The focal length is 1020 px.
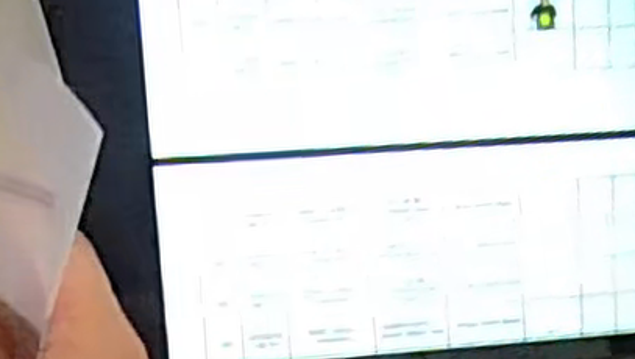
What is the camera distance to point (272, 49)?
0.335 m

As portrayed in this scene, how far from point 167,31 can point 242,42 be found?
0.024m

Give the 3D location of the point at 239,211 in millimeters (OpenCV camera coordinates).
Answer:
(-25, 11, 341)

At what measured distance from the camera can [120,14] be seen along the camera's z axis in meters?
0.330

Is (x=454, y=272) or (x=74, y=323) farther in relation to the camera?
(x=454, y=272)

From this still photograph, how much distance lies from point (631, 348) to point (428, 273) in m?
0.079

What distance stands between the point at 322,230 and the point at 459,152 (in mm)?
53

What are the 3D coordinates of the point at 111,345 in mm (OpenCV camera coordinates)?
(-56, 46, 287)

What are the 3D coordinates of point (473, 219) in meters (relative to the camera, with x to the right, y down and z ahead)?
(0.053, 0.014, 0.344)

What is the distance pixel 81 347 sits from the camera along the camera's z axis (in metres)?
0.281

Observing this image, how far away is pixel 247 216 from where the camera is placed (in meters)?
0.341

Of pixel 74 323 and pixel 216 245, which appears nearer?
pixel 74 323

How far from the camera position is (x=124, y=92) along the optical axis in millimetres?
332

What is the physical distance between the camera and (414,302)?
1.132ft

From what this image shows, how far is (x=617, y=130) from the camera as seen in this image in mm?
340

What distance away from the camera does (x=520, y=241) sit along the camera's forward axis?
1.134ft

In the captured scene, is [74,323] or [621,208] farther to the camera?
[621,208]

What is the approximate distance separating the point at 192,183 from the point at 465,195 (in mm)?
91

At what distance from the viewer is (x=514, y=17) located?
336 millimetres

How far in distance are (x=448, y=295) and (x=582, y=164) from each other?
2.53 inches

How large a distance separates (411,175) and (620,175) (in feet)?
0.239
